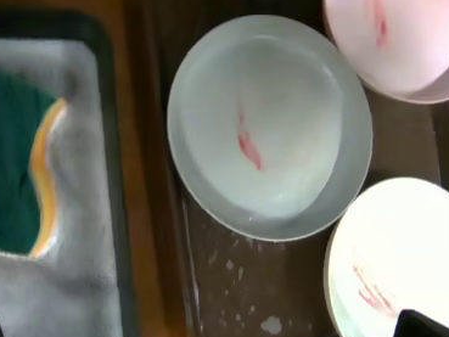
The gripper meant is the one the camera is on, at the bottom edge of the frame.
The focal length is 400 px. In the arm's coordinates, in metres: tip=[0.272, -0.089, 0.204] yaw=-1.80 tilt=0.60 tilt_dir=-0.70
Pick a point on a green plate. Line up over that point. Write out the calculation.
Green plate: at (268, 129)
Spot straight below the gripper: (118, 258)
Gap right in the image ≈ 0.125 m
Gap up in the image ≈ 0.108 m
Image right, in the arm's axes = (cos(yaw), sin(yaw)) = (cos(-1.80), sin(-1.80)) = (-0.227, -0.974)
Image up, in the arm's axes = (-sin(yaw), cos(yaw)) = (0.974, -0.227)
Move = gap right × image right + gap up × image up = 0.125 × (-0.227, -0.974) + 0.108 × (0.974, -0.227) = (0.077, -0.146) m
Goal = tip + move = (0.272, -0.089) + (0.077, -0.146) = (0.349, -0.235) m
Distance to move = √(0.077² + (-0.146)²) = 0.165 m
Lined up before moving (within 0.02 m)? 0.165 ≥ 0.02, so no
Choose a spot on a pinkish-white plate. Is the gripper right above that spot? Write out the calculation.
Pinkish-white plate: at (415, 31)
Spot straight below the gripper: (118, 258)
Gap right in the image ≈ 0.292 m
Gap up in the image ≈ 0.223 m
Image right, in the arm's axes = (cos(yaw), sin(yaw)) = (cos(-1.80), sin(-1.80)) = (-0.227, -0.974)
Image up, in the arm's axes = (-sin(yaw), cos(yaw)) = (0.974, -0.227)
Move = gap right × image right + gap up × image up = 0.292 × (-0.227, -0.974) + 0.223 × (0.974, -0.227) = (0.151, -0.335) m
Goal = tip + move = (0.272, -0.089) + (0.151, -0.335) = (0.423, -0.424) m
Distance to move = √(0.151² + (-0.335)²) = 0.367 m
Lined up (within 0.02 m)? 0.367 ≥ 0.02, so no
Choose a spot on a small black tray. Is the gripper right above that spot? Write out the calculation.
Small black tray: at (118, 219)
Spot straight below the gripper: (118, 258)
Gap right in the image ≈ -0.001 m
Gap up in the image ≈ 0.029 m
Image right, in the arm's axes = (cos(yaw), sin(yaw)) = (cos(-1.80), sin(-1.80)) = (-0.227, -0.974)
Image up, in the arm's axes = (-sin(yaw), cos(yaw)) = (0.974, -0.227)
Move = gap right × image right + gap up × image up = -0.001 × (-0.227, -0.974) + 0.029 × (0.974, -0.227) = (0.028, -0.006) m
Goal = tip + move = (0.272, -0.089) + (0.028, -0.006) = (0.300, -0.095) m
Distance to move = √(0.028² + (-0.006)²) = 0.029 m
Lined up (within 0.02 m)? 0.029 ≥ 0.02, so no
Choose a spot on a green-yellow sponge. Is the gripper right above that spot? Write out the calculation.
Green-yellow sponge: at (0, 158)
Spot straight below the gripper: (118, 258)
Gap right in the image ≈ -0.079 m
Gap up in the image ≈ 0.068 m
Image right, in the arm's axes = (cos(yaw), sin(yaw)) = (cos(-1.80), sin(-1.80)) = (-0.227, -0.974)
Image up, in the arm's axes = (-sin(yaw), cos(yaw)) = (0.974, -0.227)
Move = gap right × image right + gap up × image up = -0.079 × (-0.227, -0.974) + 0.068 × (0.974, -0.227) = (0.084, 0.062) m
Goal = tip + move = (0.272, -0.089) + (0.084, 0.062) = (0.356, -0.027) m
Distance to move = √(0.084² + 0.062²) = 0.104 m
Lined up (within 0.02 m)? 0.104 ≥ 0.02, so no
